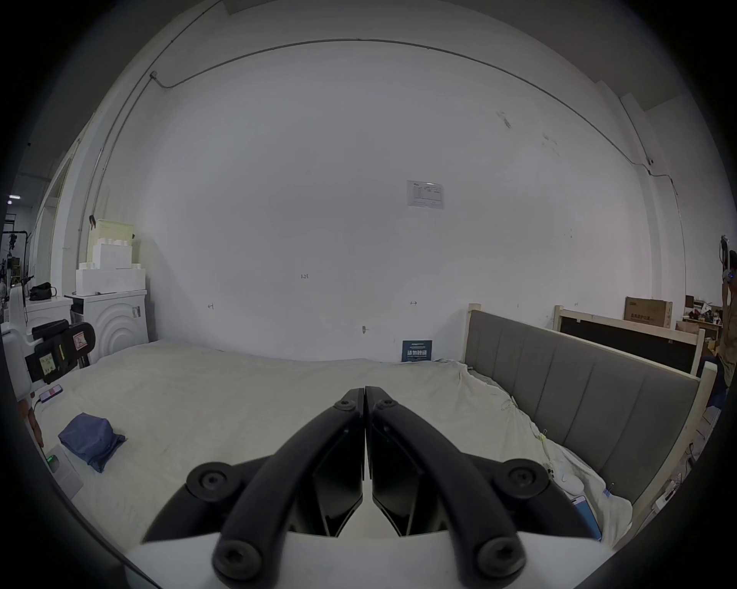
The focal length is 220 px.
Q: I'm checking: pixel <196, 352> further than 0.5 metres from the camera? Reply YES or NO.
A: YES
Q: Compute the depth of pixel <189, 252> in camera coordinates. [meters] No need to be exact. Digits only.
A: 1.13
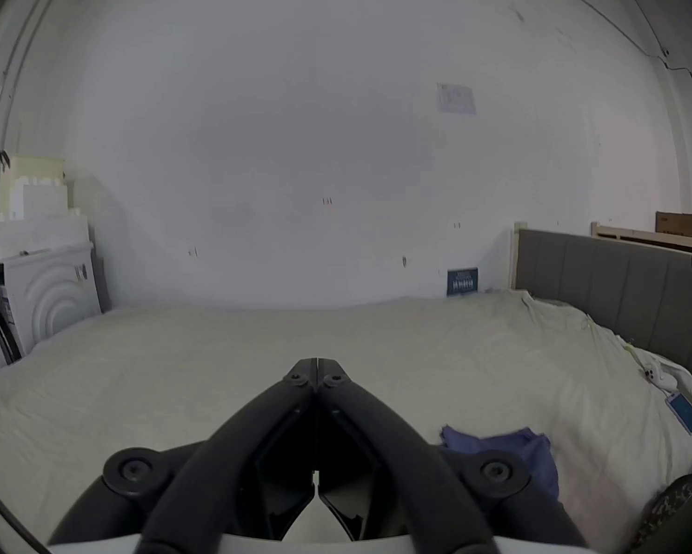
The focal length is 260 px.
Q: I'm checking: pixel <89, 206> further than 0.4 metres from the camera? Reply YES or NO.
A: YES
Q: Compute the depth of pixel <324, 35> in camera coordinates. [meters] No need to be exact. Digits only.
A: 0.91
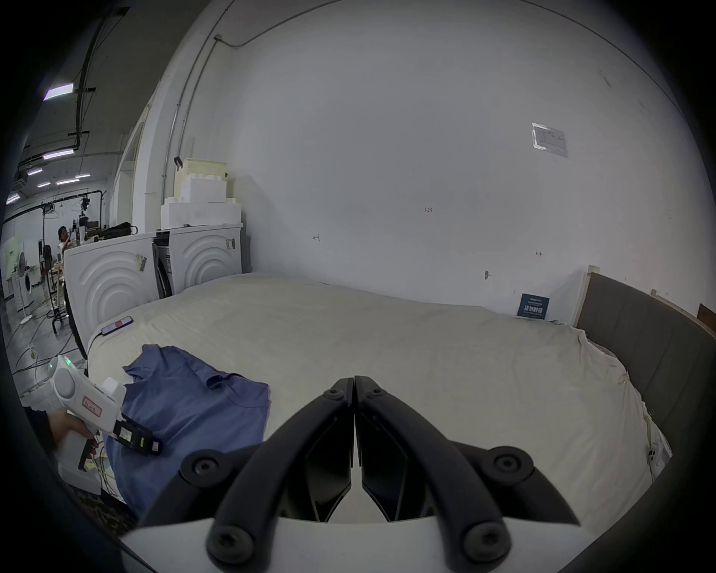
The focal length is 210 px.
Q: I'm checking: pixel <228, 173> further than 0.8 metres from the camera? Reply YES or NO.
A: YES
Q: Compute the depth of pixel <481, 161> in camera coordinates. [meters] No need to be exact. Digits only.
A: 0.82
